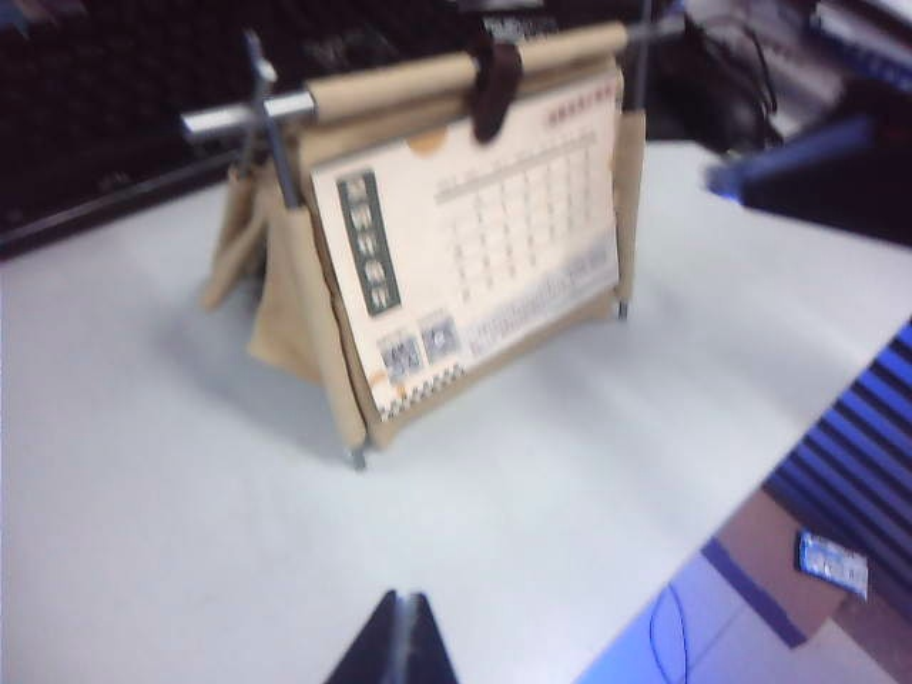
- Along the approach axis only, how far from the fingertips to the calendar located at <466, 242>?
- 0.205 meters
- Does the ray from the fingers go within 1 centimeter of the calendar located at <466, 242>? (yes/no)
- No
